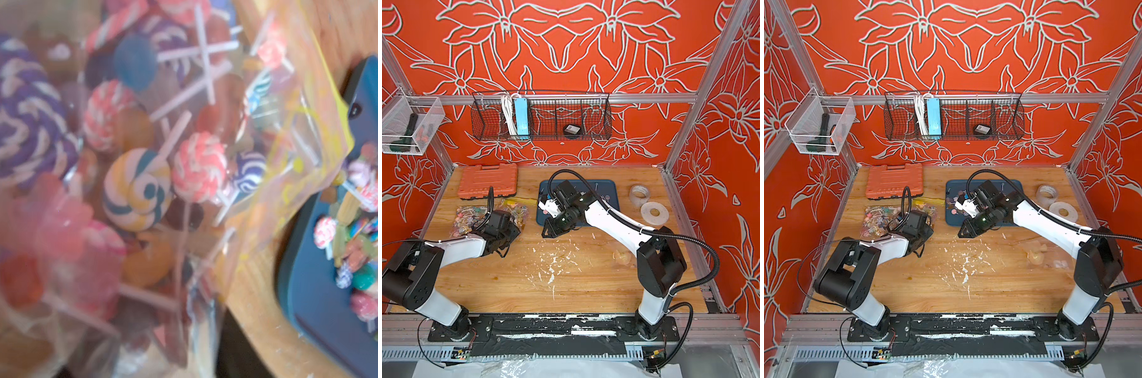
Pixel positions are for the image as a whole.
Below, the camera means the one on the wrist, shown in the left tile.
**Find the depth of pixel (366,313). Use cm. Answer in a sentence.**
The camera is separated from pixel (366,313) by 24.5 centimeters.

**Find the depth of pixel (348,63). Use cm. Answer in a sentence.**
The camera is separated from pixel (348,63) by 24.2 centimeters.

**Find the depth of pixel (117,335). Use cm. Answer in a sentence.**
The camera is separated from pixel (117,335) by 6.6 centimeters.

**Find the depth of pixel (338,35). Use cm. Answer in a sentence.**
The camera is separated from pixel (338,35) by 22.7 centimeters.

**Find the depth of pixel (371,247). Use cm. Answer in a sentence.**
The camera is separated from pixel (371,247) by 22.6 centimeters.

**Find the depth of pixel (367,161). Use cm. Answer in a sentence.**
The camera is separated from pixel (367,161) by 24.4 centimeters.

